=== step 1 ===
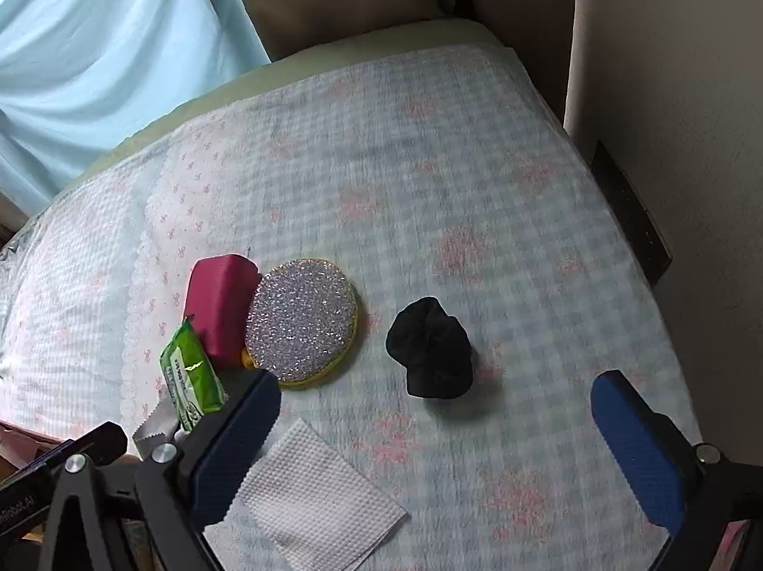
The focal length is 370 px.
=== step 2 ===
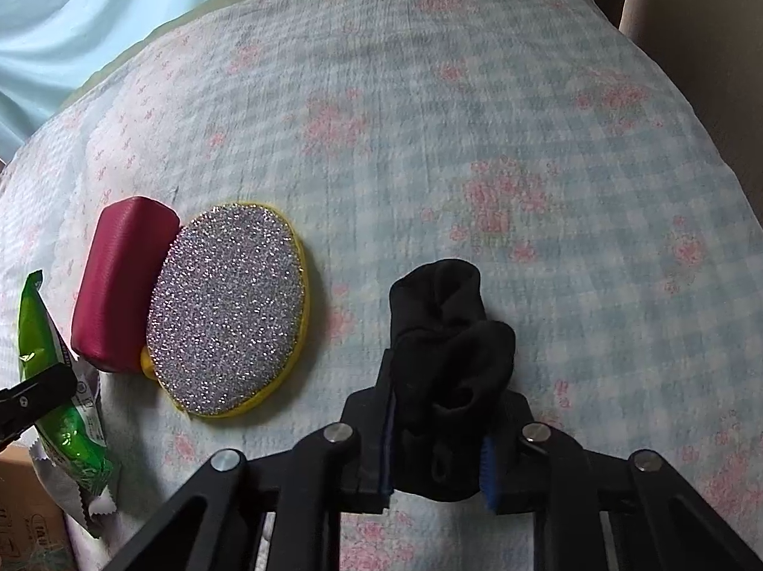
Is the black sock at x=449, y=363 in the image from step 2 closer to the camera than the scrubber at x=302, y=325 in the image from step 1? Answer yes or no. Yes
